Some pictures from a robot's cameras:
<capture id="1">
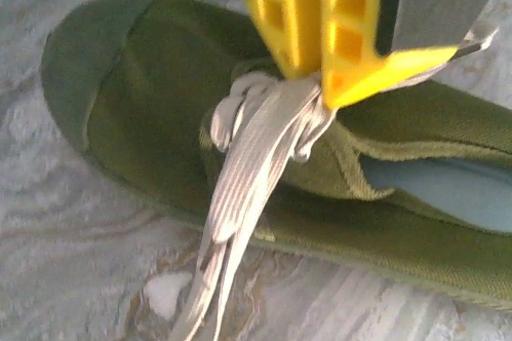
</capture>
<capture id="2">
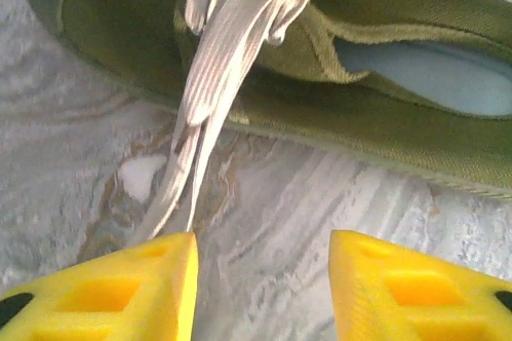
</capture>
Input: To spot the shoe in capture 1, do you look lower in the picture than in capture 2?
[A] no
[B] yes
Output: [B] yes
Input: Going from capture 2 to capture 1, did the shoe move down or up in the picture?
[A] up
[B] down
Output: [B] down
